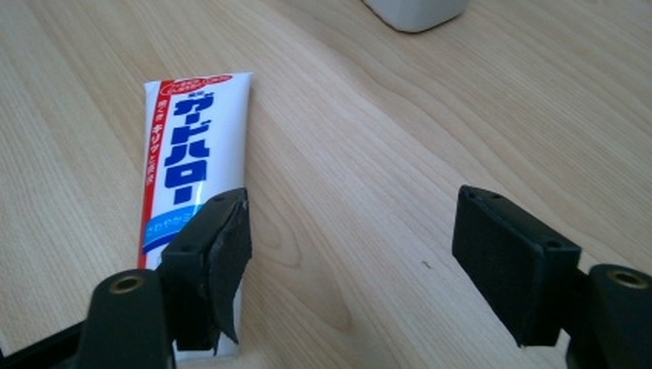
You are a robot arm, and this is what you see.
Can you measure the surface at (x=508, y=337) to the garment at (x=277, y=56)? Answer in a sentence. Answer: I'd need a view that shows the garment, and this one doesn't.
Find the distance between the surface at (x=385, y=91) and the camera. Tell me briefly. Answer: Looks like 20.9 cm.
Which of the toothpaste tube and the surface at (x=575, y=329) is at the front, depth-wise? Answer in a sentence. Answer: I'd say the surface at (x=575, y=329).
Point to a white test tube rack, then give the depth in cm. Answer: I'd need a view that shows the white test tube rack, and this one doesn't.
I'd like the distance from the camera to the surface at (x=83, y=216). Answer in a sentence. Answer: The surface at (x=83, y=216) sits about 16.6 cm away.
